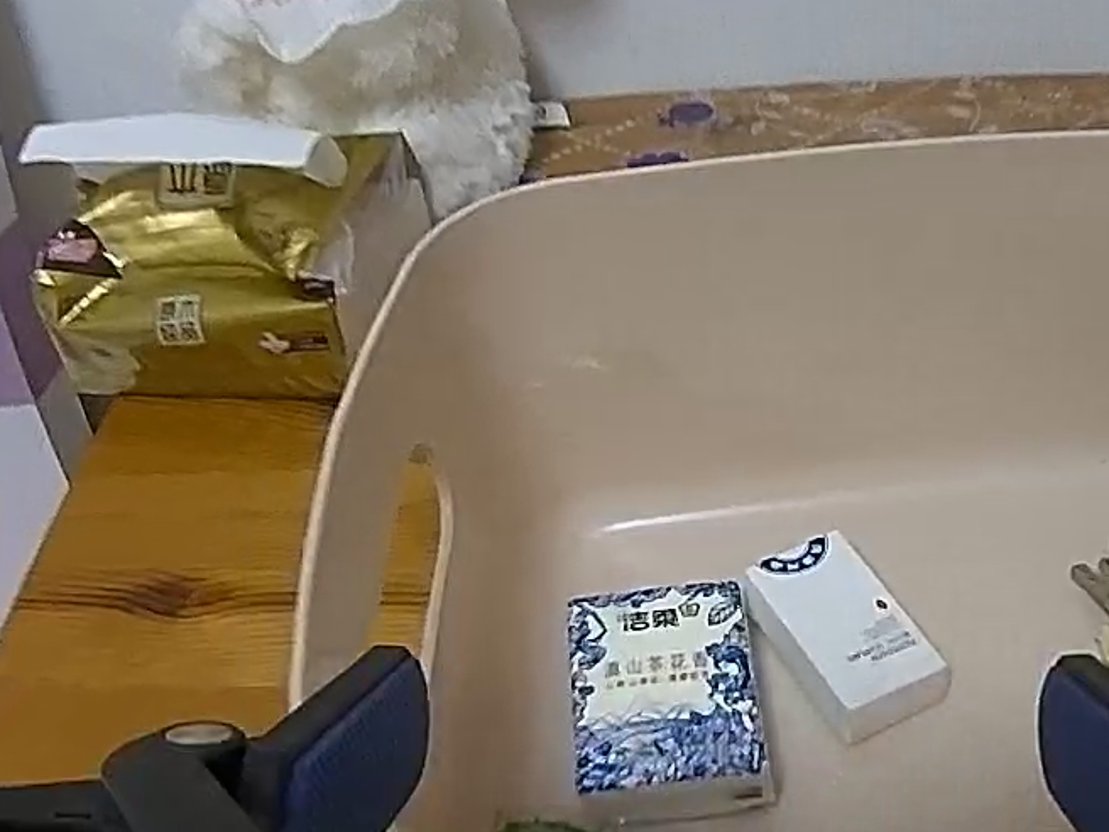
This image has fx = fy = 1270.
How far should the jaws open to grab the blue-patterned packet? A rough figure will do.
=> 5 centimetres
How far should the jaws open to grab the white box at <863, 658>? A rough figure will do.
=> 3 centimetres
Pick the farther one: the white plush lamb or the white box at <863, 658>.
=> The white plush lamb, it's more distant.
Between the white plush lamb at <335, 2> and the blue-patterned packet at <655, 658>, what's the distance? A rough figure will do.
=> It's about 29 centimetres.
